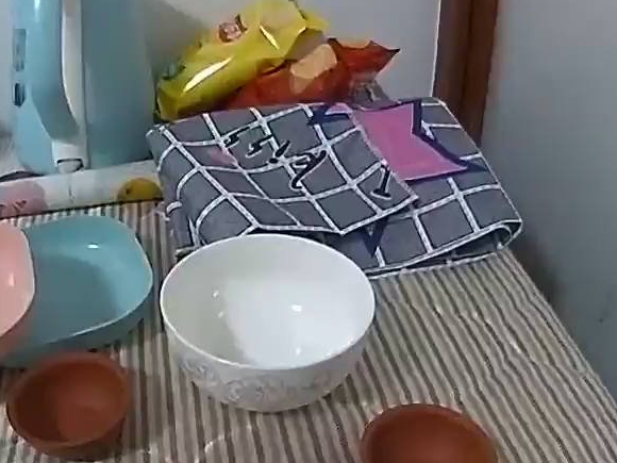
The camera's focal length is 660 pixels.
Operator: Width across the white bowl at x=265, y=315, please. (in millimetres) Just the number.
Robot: 117
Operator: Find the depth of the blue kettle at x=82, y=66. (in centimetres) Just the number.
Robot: 52
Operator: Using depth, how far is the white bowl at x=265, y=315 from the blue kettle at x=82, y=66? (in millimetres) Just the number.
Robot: 286
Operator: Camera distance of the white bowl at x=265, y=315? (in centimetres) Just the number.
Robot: 41
